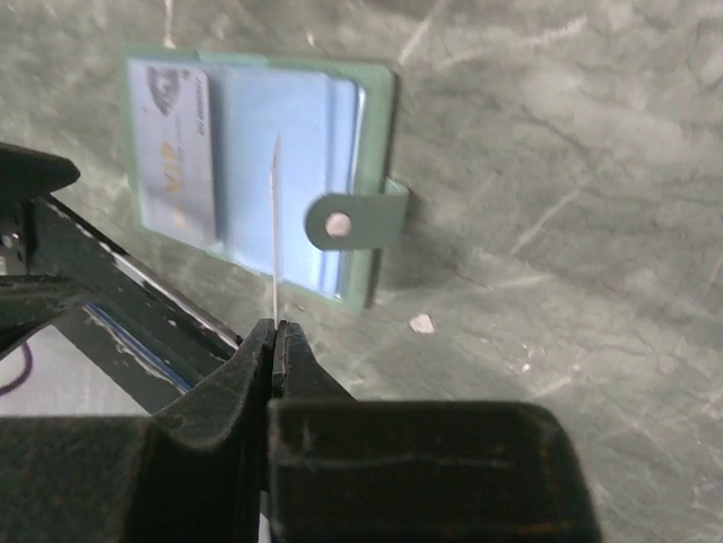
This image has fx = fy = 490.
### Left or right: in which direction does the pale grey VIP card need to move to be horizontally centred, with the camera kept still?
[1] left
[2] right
2

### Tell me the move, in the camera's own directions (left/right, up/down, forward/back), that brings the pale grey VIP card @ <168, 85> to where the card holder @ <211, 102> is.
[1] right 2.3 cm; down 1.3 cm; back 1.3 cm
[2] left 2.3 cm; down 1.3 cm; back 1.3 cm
1

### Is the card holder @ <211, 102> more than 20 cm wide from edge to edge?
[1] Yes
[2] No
2

